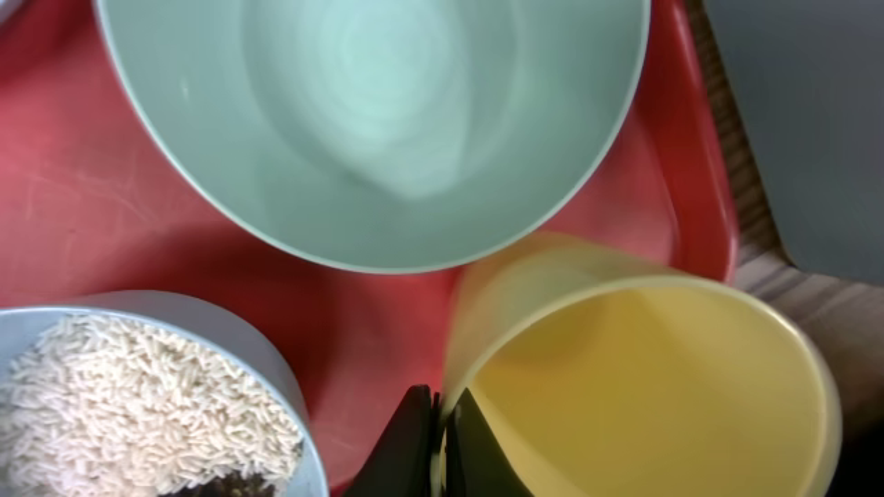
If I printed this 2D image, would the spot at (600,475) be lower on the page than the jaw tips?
Yes.
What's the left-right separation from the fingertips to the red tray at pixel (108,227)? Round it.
About 10 centimeters left.
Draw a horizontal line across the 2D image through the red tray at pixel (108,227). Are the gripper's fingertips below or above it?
In the 2D image, the gripper's fingertips are below the red tray at pixel (108,227).
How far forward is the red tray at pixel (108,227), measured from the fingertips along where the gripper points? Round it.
About 6 centimeters along the axis.
